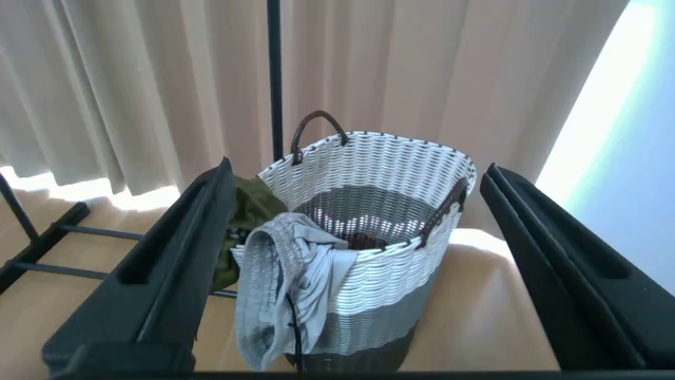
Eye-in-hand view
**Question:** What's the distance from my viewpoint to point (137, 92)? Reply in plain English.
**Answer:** Somewhere near 36.6in.

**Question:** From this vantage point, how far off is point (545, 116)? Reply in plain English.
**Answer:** Maybe 34.4in.

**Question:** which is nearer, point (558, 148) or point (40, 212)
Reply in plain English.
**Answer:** The closer one is point (558, 148).

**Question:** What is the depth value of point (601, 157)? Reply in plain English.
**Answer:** Somewhere near 29.7in.

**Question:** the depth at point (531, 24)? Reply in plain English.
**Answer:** I'd say 32.3in.

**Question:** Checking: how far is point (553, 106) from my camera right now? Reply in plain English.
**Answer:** It's about 33.2in away.

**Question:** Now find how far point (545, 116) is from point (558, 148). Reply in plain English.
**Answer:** That's roughly 3.4in.

